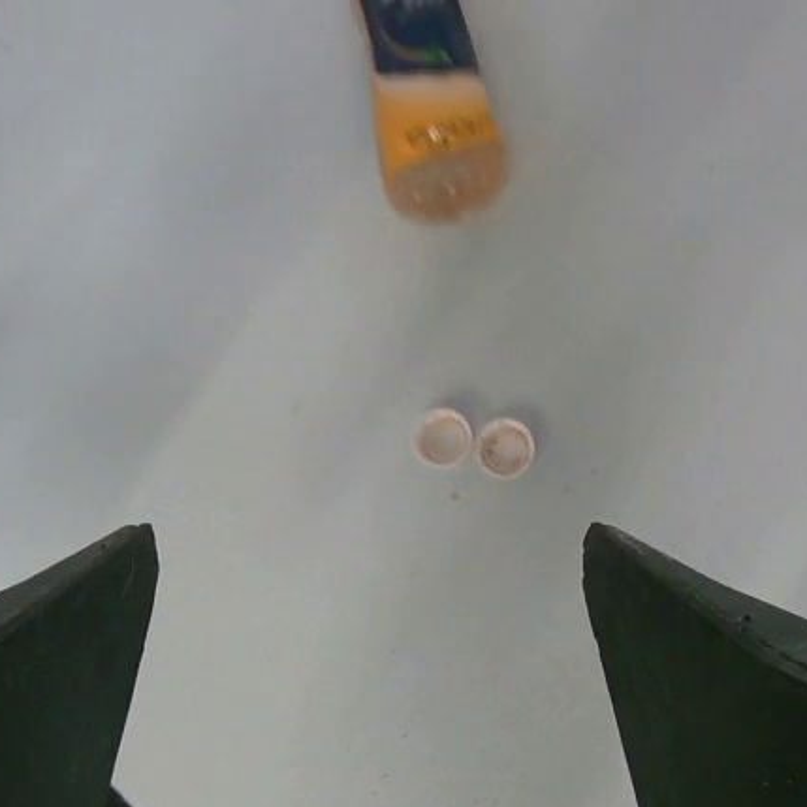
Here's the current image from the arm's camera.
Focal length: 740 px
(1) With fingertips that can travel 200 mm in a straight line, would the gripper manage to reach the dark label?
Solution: no
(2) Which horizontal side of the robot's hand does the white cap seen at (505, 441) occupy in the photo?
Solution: right
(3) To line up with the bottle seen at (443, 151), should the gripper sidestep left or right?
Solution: right
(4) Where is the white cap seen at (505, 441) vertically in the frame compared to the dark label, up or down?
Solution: down
